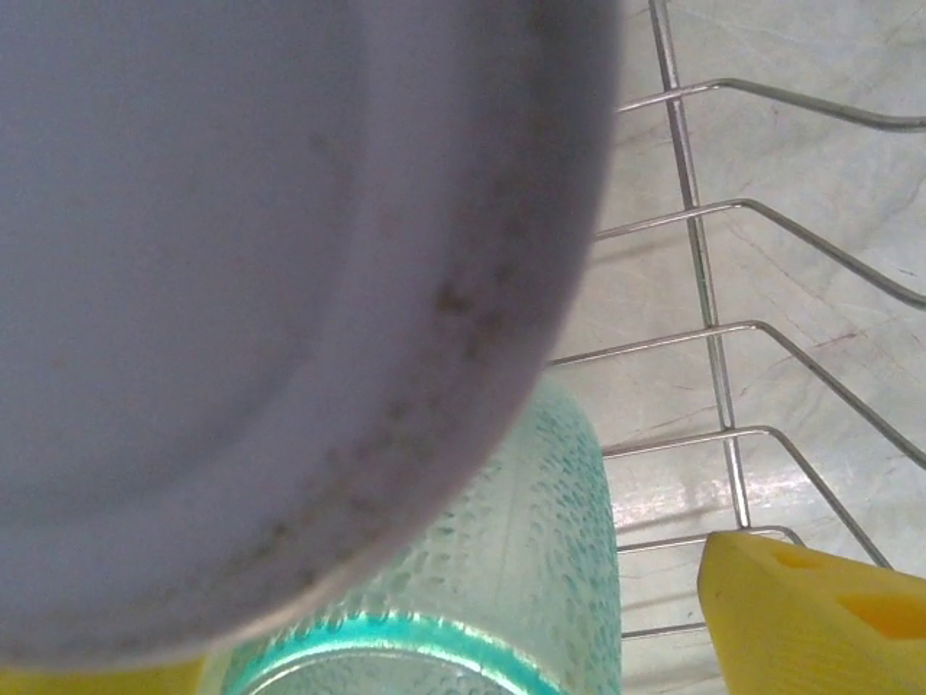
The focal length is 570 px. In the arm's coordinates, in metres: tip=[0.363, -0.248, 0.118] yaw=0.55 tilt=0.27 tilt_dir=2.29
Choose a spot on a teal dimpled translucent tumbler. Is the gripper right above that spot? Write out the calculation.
Teal dimpled translucent tumbler: at (468, 636)
Where the gripper would land: (459, 564)
Offset right in the picture ≈ 0.002 m
Offset up in the picture ≈ 0.007 m (measured parallel to the ground, though from here the point appears below the landing spot)
Picture right, in the arm's axes = (cos(yaw), sin(yaw)) = (cos(0.55), sin(0.55)) = (0.853, 0.523)
Picture up, in the arm's axes = (-sin(yaw), cos(yaw)) = (-0.523, 0.853)
Move = offset right × picture right + offset up × picture up = 0.002 × (0.853, 0.523) + 0.007 × (-0.523, 0.853) = (-0.002, 0.007) m
Target = tip + move = (0.363, -0.248) + (-0.002, 0.007) = (0.361, -0.241) m
Length of the move = √((-0.002)² + 0.007²) = 0.007 m
Lined up (within 0.02 m)? 0.007 < 0.02, so yes
